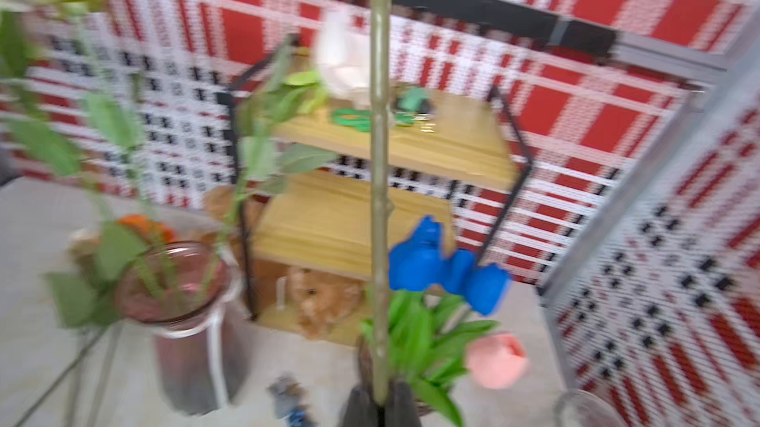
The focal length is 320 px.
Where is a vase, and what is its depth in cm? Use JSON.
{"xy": [194, 320], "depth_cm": 31.5}
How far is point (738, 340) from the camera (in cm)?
39.0
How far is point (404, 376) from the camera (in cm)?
32.3
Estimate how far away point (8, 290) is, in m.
0.498
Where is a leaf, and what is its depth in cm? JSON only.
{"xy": [73, 293], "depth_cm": 47.6}
